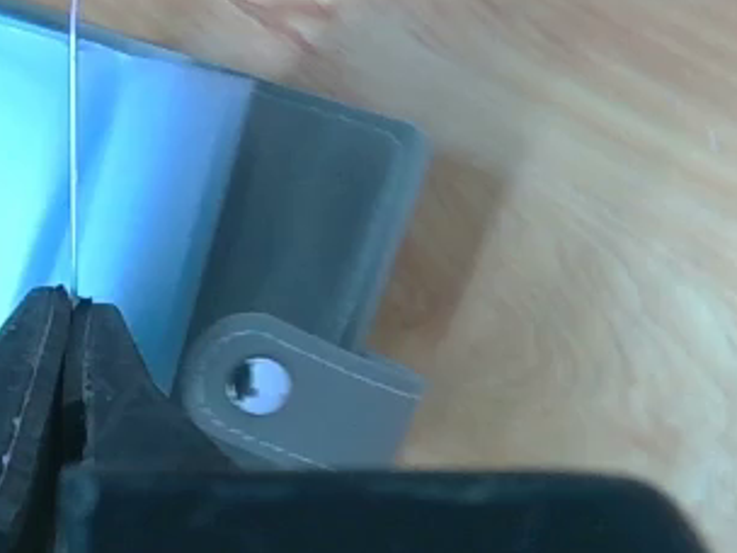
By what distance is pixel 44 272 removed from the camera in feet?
0.729

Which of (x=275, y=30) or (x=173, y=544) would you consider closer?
(x=173, y=544)

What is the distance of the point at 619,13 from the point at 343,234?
7.1cm

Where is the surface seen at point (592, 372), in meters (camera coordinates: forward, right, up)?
(0.214, 0.040, -0.018)

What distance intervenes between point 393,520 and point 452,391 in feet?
0.606

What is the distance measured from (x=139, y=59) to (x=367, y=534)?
197mm

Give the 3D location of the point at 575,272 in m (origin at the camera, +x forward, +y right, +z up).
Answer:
(0.214, 0.038, 0.001)

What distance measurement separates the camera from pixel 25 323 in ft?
0.423

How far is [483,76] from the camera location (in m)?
0.217

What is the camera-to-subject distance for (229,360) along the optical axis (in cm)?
16.4

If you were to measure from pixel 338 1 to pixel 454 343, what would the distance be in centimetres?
7.5

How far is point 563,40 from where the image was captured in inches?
8.46

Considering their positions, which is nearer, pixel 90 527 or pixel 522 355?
pixel 90 527

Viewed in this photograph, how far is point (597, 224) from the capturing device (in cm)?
21.3

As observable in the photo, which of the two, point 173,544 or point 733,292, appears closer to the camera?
point 173,544

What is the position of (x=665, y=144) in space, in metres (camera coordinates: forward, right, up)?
(0.211, 0.054, 0.025)

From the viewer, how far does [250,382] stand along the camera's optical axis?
0.543ft

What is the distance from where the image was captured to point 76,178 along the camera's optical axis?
0.218 meters

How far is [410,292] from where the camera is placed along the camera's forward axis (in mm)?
220

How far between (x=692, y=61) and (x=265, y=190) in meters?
0.083

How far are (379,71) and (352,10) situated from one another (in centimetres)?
1.4
